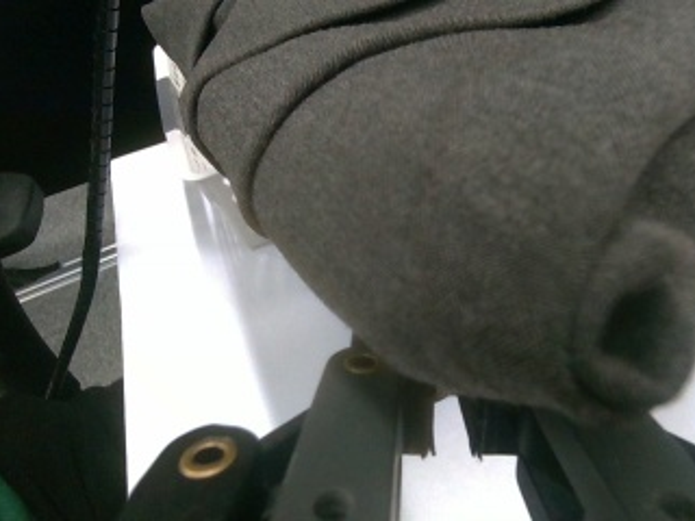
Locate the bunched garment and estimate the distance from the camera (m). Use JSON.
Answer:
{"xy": [494, 185], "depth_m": 0.052}

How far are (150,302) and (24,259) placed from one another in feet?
4.485

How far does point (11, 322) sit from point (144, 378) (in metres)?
0.222

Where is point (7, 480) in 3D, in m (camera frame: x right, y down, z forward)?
(-0.242, 0.158, 0.359)

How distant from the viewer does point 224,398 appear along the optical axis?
11.50 inches

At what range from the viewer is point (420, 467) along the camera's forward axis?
0.790 ft

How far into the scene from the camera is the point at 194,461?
0.063 m

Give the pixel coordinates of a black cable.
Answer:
(96, 185)

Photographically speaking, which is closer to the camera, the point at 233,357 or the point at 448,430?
the point at 448,430

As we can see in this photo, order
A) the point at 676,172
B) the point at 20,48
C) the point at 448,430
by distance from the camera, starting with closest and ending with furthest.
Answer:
the point at 676,172, the point at 448,430, the point at 20,48

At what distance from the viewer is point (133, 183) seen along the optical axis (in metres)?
0.448

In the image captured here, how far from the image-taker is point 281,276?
0.343m

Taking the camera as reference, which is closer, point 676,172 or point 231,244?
point 676,172

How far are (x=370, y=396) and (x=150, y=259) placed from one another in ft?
1.146

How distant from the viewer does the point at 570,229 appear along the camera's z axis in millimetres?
49

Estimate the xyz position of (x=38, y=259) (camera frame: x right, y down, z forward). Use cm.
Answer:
(-89.6, -0.3, 144.9)

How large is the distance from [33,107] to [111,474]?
3.821 feet

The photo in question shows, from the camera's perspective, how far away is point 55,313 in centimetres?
131.1

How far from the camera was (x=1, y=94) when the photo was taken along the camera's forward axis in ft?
3.848
